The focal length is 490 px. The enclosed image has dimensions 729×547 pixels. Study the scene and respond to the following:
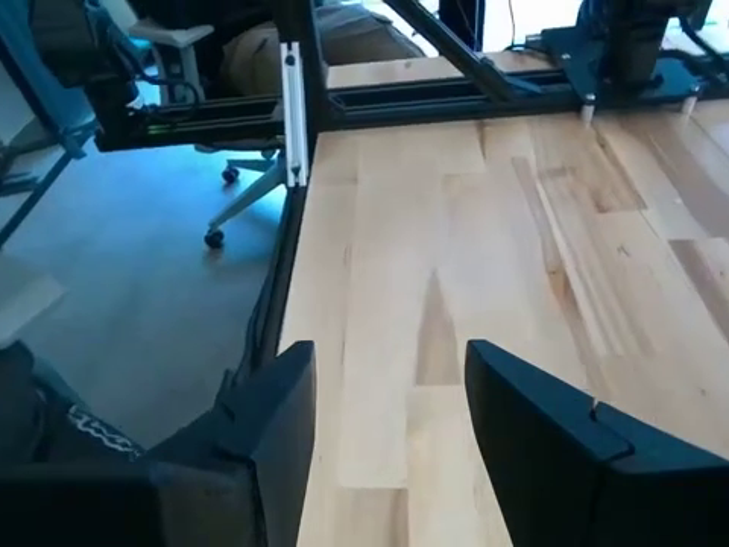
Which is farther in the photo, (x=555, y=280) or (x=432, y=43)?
(x=432, y=43)

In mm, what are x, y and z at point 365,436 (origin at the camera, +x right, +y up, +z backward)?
(0, -106, -318)

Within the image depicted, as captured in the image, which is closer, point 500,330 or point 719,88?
point 500,330

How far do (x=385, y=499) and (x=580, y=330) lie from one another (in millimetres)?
185

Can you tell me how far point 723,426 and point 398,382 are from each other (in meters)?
0.20

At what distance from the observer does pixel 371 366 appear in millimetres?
355

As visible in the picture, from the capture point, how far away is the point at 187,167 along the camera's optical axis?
2.16m

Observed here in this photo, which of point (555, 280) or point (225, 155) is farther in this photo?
point (225, 155)

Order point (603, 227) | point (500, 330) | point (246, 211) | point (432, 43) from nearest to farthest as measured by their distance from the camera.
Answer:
point (500, 330) < point (603, 227) < point (432, 43) < point (246, 211)

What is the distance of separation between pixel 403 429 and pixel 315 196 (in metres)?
0.27

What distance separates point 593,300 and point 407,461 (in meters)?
0.19

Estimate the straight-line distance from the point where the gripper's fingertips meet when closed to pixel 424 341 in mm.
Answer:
262

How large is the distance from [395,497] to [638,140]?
17.39 inches

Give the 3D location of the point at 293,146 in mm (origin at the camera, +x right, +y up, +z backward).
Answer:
(-75, 135, -522)

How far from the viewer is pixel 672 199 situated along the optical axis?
44.7cm

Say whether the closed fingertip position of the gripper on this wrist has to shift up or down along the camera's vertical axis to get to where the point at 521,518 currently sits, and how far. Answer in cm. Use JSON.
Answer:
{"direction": "down", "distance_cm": 2.2}

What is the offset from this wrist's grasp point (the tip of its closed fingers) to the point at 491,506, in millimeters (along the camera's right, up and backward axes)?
(64, -115, -172)

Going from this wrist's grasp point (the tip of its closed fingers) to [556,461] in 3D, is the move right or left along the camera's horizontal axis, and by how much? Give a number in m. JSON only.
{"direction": "right", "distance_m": 0.019}

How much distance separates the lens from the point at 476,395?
0.320ft

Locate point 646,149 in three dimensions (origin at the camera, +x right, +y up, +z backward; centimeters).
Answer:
(28.5, 12.5, -50.1)

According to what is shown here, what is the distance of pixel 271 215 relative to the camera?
1.85 meters

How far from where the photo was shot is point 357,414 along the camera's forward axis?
33.0cm

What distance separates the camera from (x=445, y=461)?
302 millimetres

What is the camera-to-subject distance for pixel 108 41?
52.6 cm

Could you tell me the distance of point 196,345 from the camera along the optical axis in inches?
56.74

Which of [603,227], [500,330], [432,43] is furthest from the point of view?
[432,43]

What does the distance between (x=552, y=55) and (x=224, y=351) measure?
1.13 m
